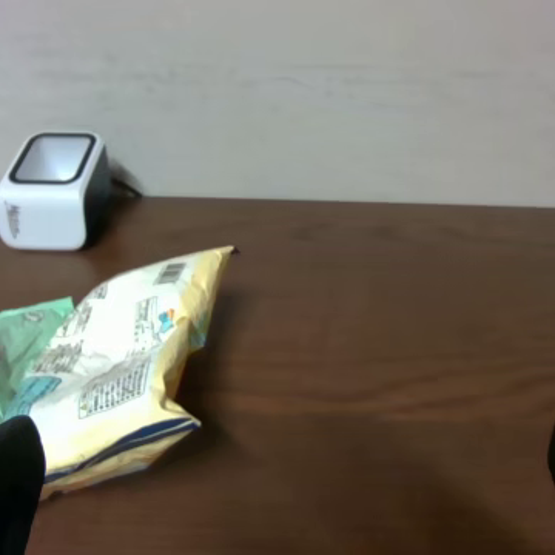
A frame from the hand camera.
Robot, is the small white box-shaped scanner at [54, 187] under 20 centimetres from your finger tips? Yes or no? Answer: no
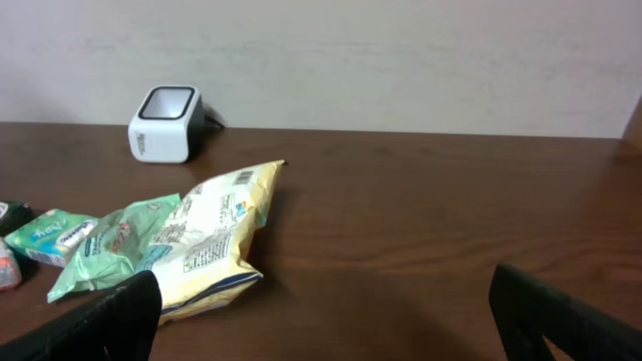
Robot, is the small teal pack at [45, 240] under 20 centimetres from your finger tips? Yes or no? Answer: no
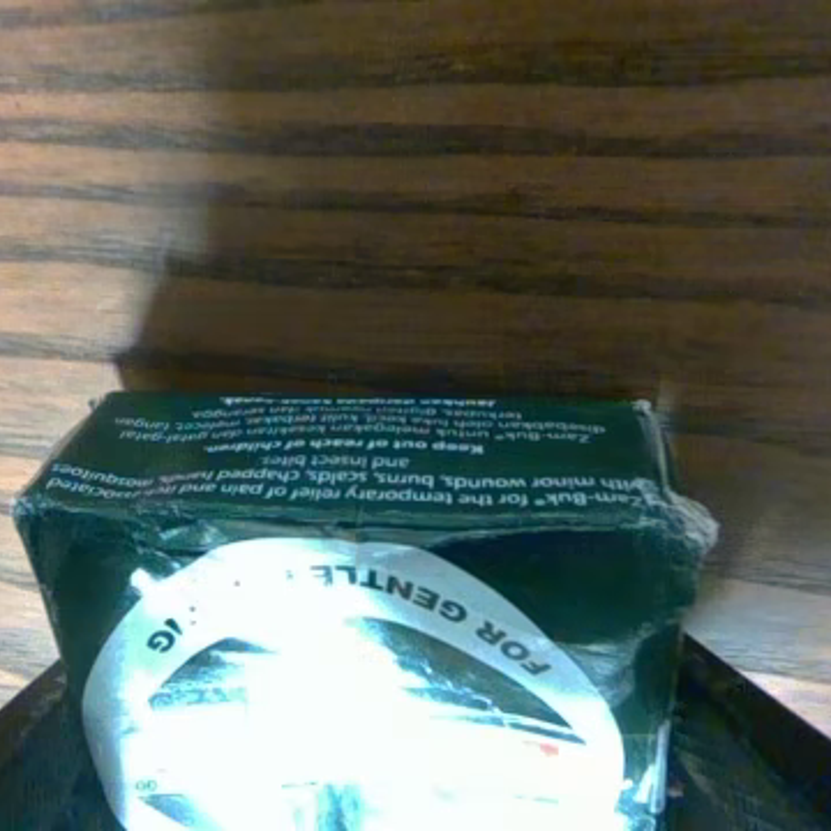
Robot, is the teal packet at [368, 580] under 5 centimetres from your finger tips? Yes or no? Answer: yes
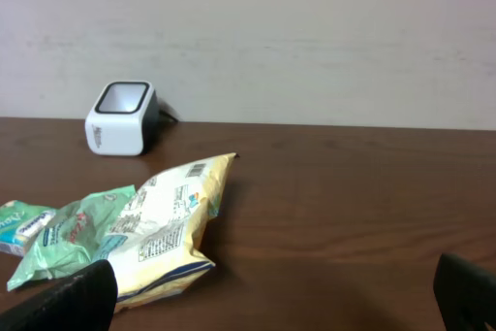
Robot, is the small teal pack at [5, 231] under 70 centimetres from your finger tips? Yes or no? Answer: yes
